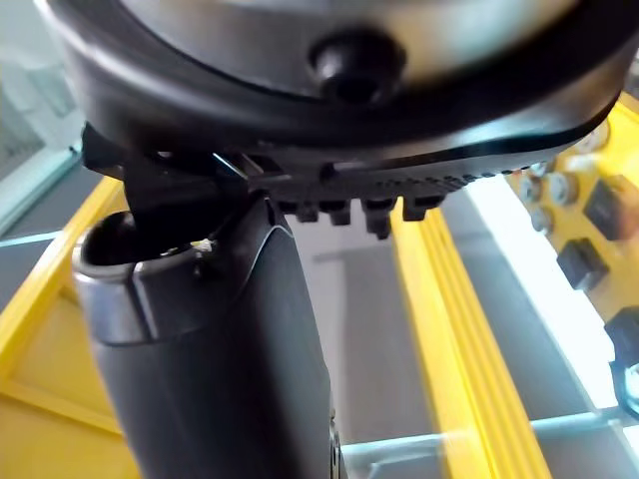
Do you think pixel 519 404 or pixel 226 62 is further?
pixel 519 404

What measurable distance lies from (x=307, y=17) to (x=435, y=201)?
0.066 meters

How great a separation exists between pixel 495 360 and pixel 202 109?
336 mm

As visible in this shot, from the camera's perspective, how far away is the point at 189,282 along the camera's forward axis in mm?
53

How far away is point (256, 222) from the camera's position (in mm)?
70

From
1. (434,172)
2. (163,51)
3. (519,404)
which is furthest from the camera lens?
(519,404)

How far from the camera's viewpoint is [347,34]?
1.90 inches

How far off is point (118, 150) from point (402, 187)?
2.75 inches

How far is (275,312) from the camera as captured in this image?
2.72 inches

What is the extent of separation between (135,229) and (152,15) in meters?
0.043

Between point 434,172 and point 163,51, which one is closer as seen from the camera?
point 163,51

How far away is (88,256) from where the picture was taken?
0.203 feet

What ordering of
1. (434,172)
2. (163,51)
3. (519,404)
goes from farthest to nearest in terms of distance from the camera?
1. (519,404)
2. (434,172)
3. (163,51)

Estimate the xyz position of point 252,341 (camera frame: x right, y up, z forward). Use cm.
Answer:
(-1.5, -1.9, 6.0)

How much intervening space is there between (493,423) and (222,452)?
0.965 feet

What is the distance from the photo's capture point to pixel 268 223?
0.077m

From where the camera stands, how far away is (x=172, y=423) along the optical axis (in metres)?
0.057

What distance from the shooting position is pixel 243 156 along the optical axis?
0.071 metres

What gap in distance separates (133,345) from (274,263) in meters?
0.033

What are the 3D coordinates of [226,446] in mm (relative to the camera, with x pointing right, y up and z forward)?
(-20, -41, 60)

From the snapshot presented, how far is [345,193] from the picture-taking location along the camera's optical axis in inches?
3.38

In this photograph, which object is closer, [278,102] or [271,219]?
[278,102]

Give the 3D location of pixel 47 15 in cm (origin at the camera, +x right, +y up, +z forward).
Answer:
(-4.9, 4.0, 5.1)
